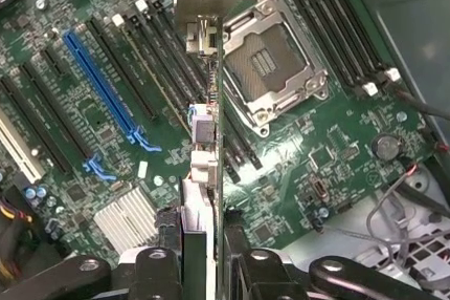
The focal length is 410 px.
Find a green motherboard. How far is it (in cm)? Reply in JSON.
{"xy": [289, 177], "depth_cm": 33.8}
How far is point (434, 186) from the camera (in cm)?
36.3
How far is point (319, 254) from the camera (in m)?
0.36
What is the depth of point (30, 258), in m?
0.29
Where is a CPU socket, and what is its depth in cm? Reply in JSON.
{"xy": [275, 70], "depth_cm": 32.3}
